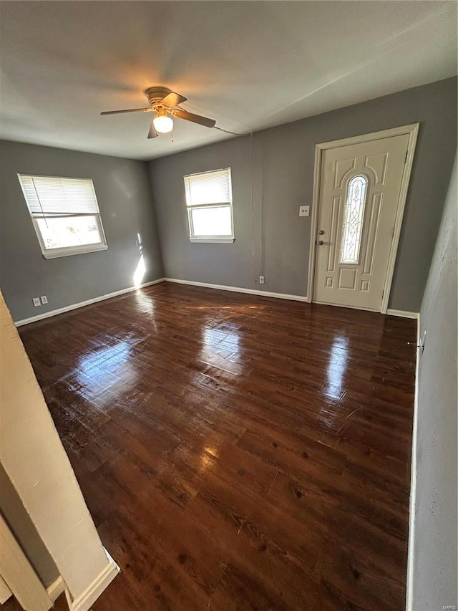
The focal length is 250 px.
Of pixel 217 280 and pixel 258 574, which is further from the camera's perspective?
pixel 217 280

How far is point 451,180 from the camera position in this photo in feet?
7.38

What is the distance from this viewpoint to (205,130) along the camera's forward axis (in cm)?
324

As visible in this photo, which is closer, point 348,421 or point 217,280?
point 348,421

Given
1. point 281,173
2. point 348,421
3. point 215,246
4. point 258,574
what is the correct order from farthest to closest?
1. point 215,246
2. point 281,173
3. point 348,421
4. point 258,574

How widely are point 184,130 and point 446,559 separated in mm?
4059

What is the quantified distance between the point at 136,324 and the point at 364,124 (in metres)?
3.69

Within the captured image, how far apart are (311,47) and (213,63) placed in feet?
2.33

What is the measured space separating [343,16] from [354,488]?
2700 millimetres

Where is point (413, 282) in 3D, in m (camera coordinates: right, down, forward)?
(2.19, -0.27, 2.91)

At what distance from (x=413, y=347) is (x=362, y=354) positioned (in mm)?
531

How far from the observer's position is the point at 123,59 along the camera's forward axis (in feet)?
5.71

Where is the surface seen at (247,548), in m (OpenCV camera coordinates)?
(0.08, 1.07, 1.08)

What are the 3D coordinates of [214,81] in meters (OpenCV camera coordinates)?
(-0.13, -1.93, 2.11)

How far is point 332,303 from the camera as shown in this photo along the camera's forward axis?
3.58 metres

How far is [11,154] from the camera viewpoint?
3.25 m

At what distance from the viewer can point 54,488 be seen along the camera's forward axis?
0.76 m

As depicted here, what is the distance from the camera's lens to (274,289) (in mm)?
4043

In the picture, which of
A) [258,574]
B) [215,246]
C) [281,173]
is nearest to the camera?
[258,574]

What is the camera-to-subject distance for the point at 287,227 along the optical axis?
11.9 feet

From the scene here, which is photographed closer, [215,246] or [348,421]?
[348,421]

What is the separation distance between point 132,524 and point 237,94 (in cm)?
334

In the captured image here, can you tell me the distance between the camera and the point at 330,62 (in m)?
1.91
